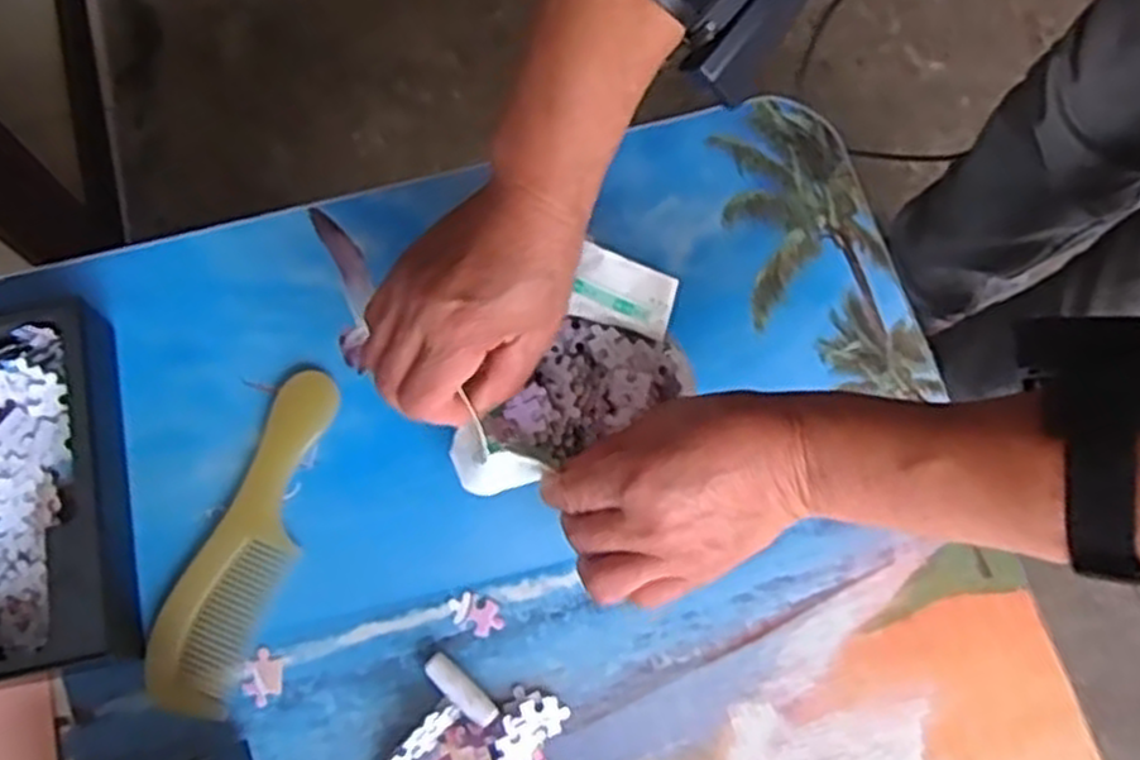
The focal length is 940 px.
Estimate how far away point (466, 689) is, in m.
0.46
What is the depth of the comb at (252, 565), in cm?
49.7
